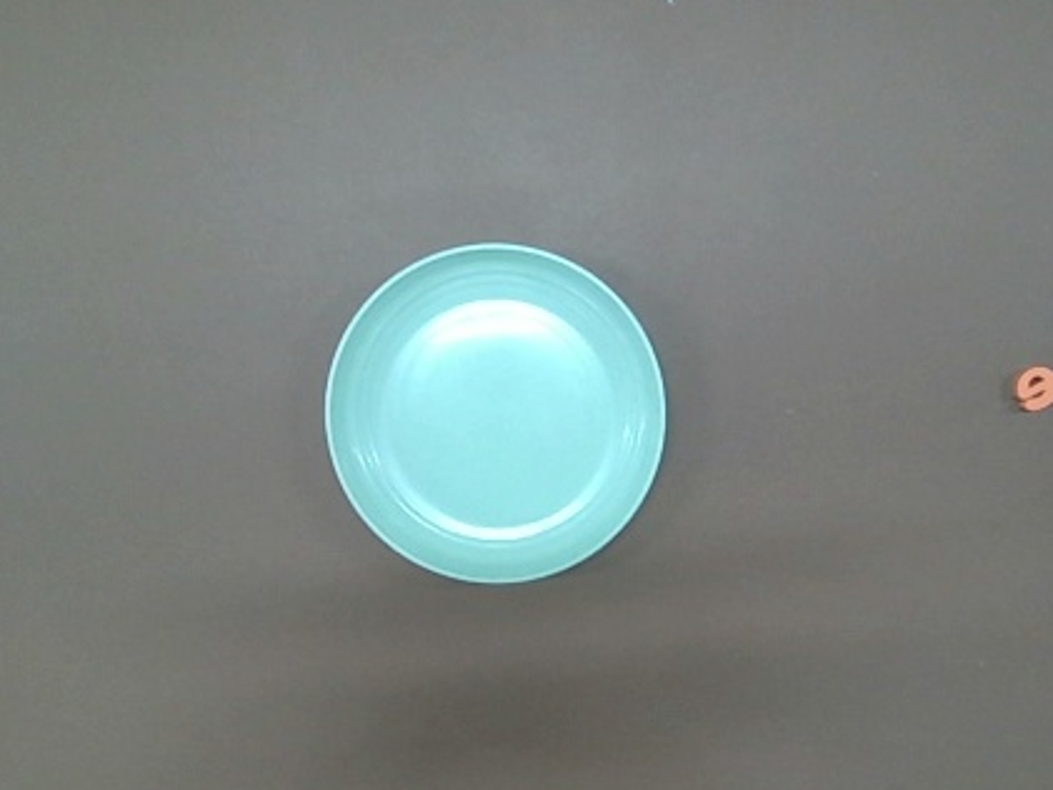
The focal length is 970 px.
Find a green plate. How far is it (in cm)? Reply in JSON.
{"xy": [496, 393], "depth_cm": 57.9}
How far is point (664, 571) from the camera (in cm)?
60.0
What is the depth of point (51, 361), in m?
0.58
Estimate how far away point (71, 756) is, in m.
0.61
